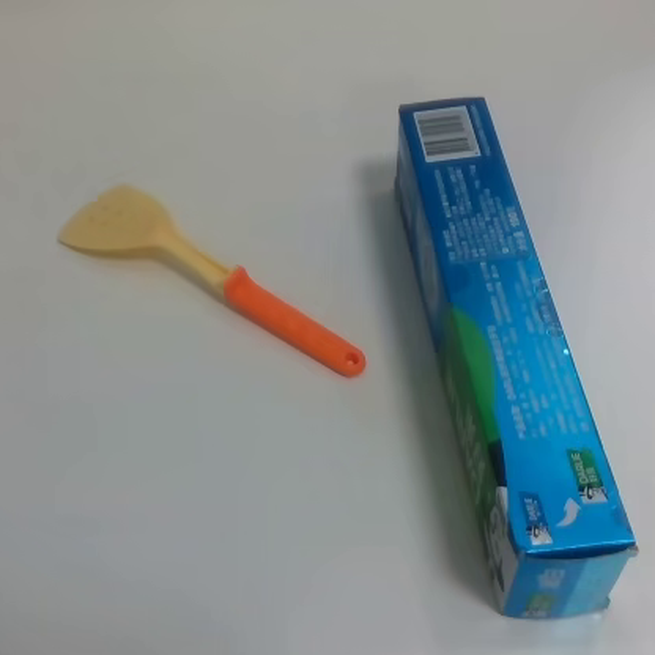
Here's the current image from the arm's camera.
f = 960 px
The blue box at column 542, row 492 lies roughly twenty-four centimetres from the fingertips.
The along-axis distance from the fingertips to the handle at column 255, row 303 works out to thirty-three centimetres.
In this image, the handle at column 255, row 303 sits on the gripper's left.
